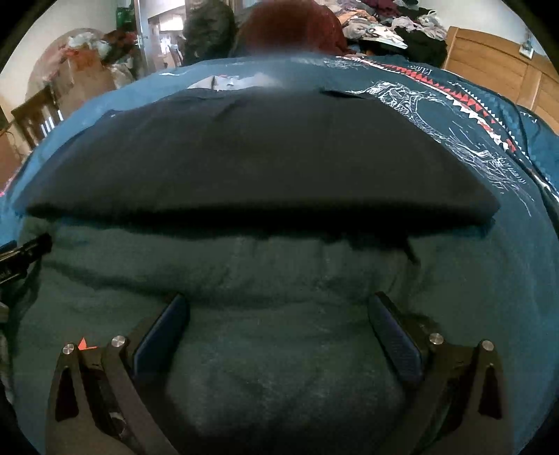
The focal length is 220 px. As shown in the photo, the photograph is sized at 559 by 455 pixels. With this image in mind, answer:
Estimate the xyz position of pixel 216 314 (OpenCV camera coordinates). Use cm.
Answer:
(-2.9, 3.7, 9.1)

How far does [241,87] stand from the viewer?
0.30 meters

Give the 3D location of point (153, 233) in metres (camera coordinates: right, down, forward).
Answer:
(-0.074, 0.000, 0.112)

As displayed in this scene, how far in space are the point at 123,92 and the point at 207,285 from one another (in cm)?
82.2

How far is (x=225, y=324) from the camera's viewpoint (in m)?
0.09

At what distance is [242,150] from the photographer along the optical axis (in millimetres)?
140

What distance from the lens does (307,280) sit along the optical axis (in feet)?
0.31

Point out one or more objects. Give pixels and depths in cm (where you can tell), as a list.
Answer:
- bedspread (279, 280): 9.6 cm
- wooden headboard (495, 59)

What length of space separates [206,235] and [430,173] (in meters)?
0.16

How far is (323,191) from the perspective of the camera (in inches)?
4.31

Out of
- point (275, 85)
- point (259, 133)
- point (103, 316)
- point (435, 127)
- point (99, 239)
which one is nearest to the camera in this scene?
point (103, 316)

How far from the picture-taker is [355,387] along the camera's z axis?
63 millimetres

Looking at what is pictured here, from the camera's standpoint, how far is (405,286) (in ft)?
0.30

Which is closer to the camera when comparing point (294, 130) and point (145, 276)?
point (145, 276)

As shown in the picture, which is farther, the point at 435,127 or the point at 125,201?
the point at 435,127

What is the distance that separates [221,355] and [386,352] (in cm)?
6.7

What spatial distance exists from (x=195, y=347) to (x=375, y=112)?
27.2cm

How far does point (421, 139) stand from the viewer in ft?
0.55
